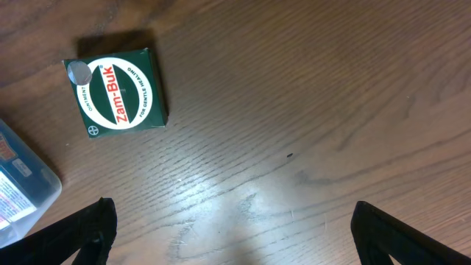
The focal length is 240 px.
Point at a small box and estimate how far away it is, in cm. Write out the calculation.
Pixel: (115, 80)
Endpoints: (76, 99), (160, 86)
Size in pixels = sqrt((160 - 76)^2 + (99 - 86)^2) = 85 px
Actual size ≈ 6.2 cm
Distance from the camera = focal length * actual size / size in pixels = 240 * 6.2 / 85 = 17.5 cm
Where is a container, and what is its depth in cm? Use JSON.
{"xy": [30, 182], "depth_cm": 20.1}
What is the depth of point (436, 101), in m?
0.249
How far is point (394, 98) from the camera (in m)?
0.241
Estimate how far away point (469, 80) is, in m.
0.245
